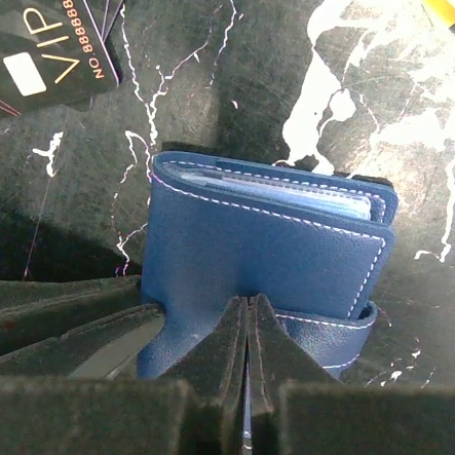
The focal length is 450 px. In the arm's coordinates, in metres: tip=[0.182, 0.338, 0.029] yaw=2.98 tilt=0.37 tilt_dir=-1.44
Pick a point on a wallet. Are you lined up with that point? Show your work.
Wallet: at (272, 231)
Where the gripper would land: (252, 278)
Gap right in the picture ≈ 0.008 m
Gap up in the picture ≈ 0.029 m
Picture right, in the arm's axes = (cos(yaw), sin(yaw)) = (cos(2.98), sin(2.98)) = (-0.987, 0.161)
Picture up, in the arm's axes = (-sin(yaw), cos(yaw)) = (-0.161, -0.987)
Move = gap right × picture right + gap up × picture up = 0.008 × (-0.987, 0.161) + 0.029 × (-0.161, -0.987) = (-0.013, -0.027) m
Goal = tip + move = (0.182, 0.338) + (-0.013, -0.027) = (0.169, 0.311) m
Length of the move = √((-0.013)² + (-0.027)²) = 0.030 m
Lined up (within 0.02 m)? 0.030 ≥ 0.02, so no
